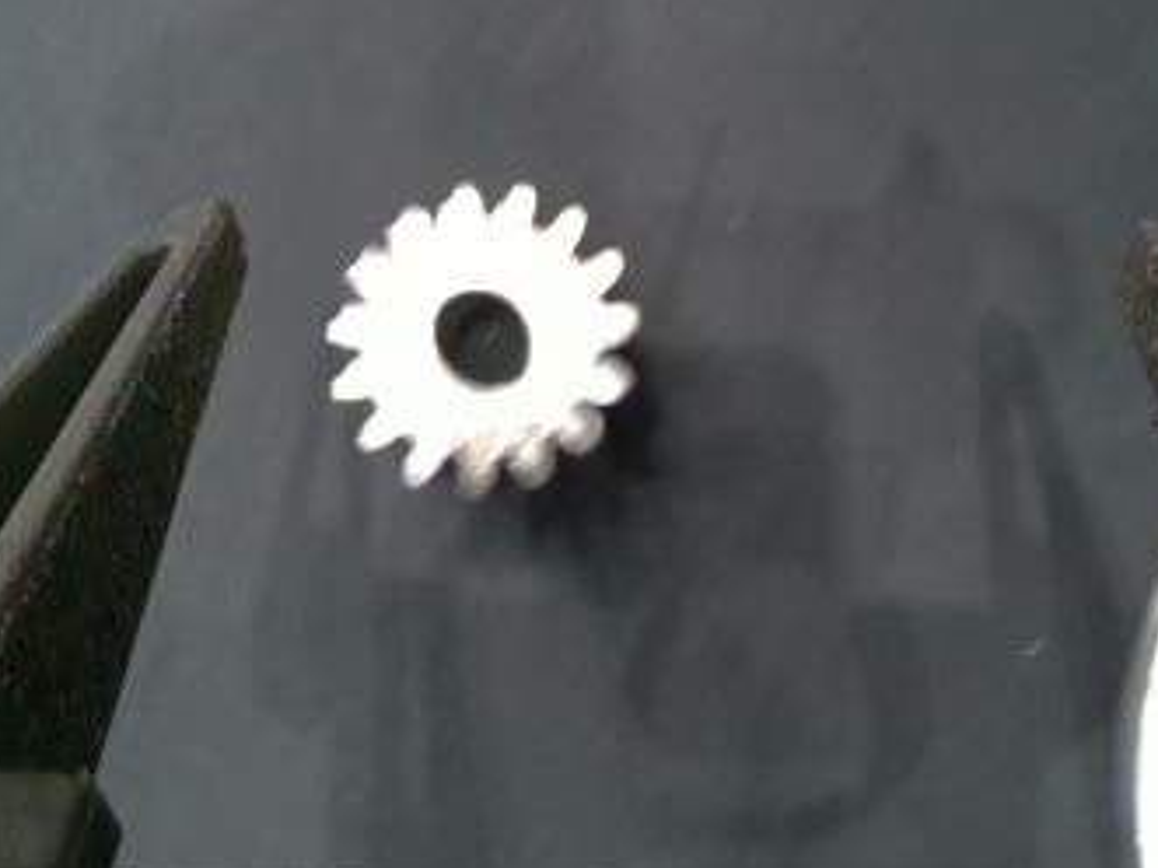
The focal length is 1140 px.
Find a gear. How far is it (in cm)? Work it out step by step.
Location: (474, 264)
Opposite edges: (327, 331), (616, 347)
Apparent size = sqrt((616 - 327)^2 + (347 - 331)^2) = 289 px
Real size: about 4.2 cm
Depth = focal length * real size / apparent size = 1140 * 4.2 / 289 = 16.6 cm
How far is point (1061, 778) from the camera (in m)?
0.175
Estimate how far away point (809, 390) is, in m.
0.182
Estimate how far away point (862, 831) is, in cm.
17.5
